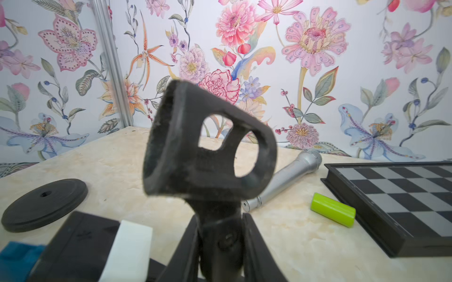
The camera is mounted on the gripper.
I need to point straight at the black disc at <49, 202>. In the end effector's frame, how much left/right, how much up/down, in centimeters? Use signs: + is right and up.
(-31.4, -14.3)
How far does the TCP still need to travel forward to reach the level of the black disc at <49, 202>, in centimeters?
14.1
